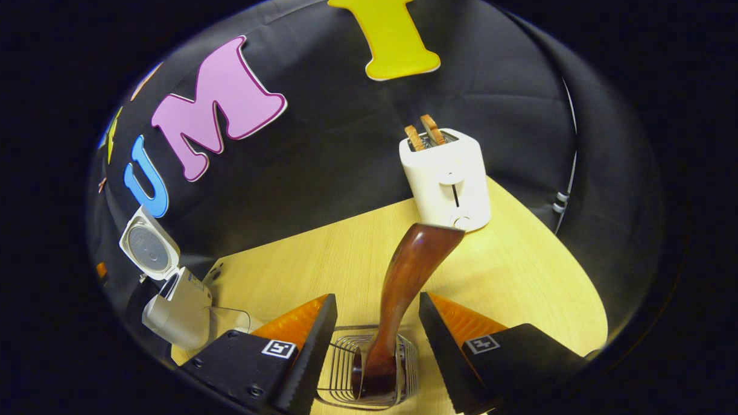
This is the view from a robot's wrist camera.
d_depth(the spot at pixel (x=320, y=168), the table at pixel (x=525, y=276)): 22.7 cm
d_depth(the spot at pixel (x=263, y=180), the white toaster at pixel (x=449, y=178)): 17.0 cm
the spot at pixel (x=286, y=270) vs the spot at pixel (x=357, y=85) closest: the spot at pixel (x=357, y=85)
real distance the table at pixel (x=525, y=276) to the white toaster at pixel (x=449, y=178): 18.8 cm
